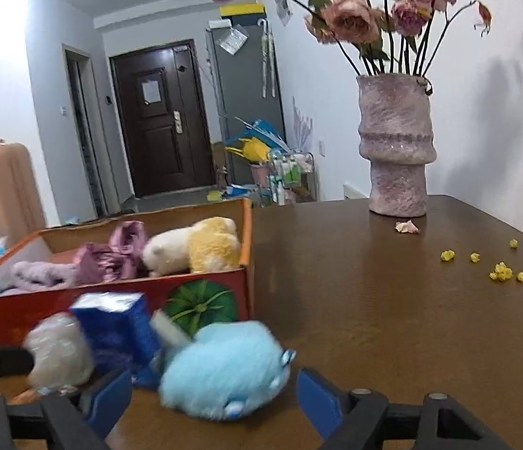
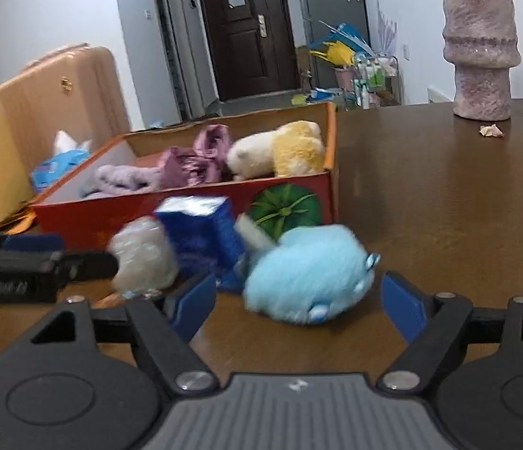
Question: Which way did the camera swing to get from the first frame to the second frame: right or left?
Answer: Left

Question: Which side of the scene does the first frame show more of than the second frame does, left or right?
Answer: Right

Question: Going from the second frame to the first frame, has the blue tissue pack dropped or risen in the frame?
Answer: Dropped

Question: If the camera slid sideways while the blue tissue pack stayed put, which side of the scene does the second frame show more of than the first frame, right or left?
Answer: Left

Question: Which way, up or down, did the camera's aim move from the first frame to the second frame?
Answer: Down

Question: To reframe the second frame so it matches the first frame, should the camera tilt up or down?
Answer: Up

